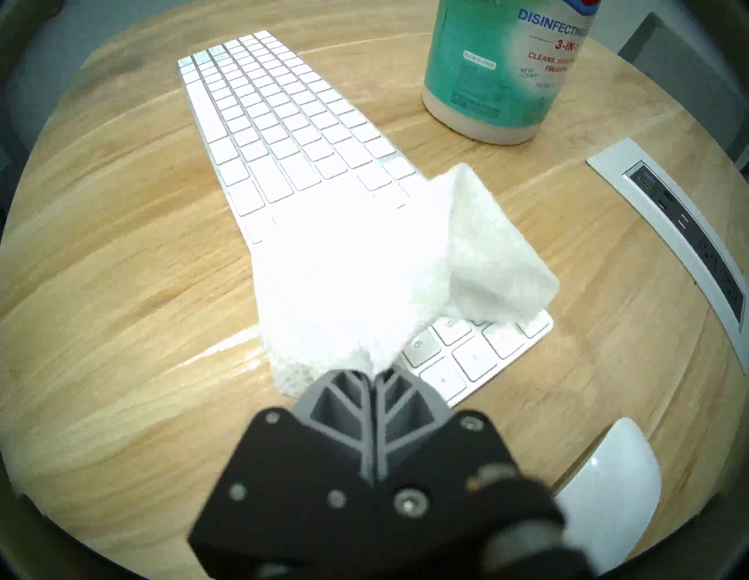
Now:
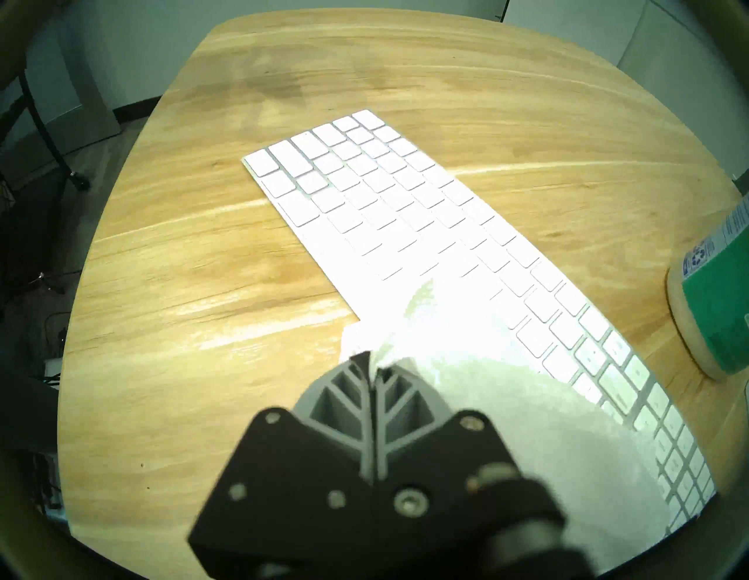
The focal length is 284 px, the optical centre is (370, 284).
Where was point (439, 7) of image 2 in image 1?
out of view
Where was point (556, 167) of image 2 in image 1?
[329, 48]
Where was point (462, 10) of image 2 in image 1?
out of view
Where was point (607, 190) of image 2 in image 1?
[379, 52]
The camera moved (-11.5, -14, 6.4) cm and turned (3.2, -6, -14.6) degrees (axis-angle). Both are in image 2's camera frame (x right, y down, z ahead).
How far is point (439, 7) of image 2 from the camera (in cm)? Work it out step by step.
Same point in image 1: out of view, so can't triangulate
Depth: about 133.1 cm
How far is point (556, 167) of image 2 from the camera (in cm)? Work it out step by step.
Same point in image 1: (329, 48)
Lens distortion: too large to triangulate
Depth: about 23.2 cm
